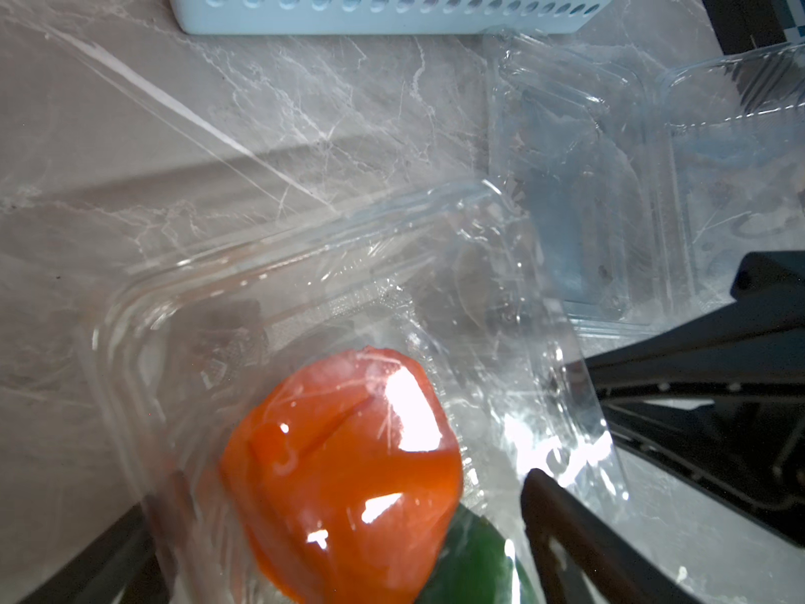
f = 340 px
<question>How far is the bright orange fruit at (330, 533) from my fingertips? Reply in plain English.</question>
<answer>The distance separating the bright orange fruit at (330, 533) from the fingertips is 13 millimetres.</answer>
